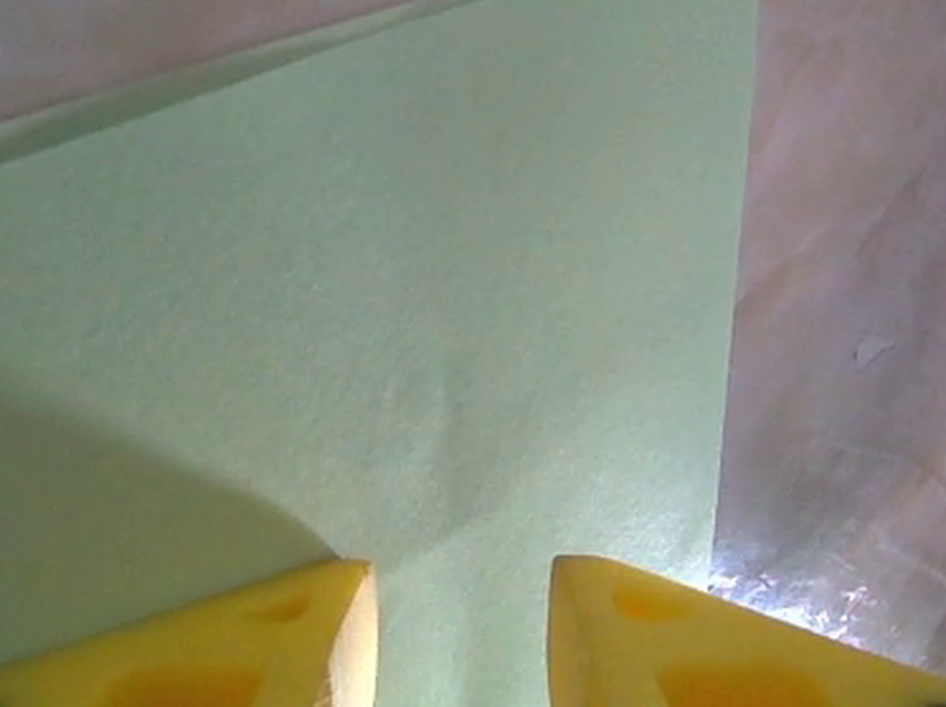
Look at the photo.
Lining up with the sheet at (x=363, y=335) — what's the left/right and up/down move for the gripper?
In the plane at right angles to the fingers, the tool must move to align with the sheet at (x=363, y=335) by 0.8 cm to the left and 2.8 cm up.

how far away is the sheet at (x=363, y=335) from the camera in this shot
The camera's distance to the sheet at (x=363, y=335) comes out to 8.3 cm.

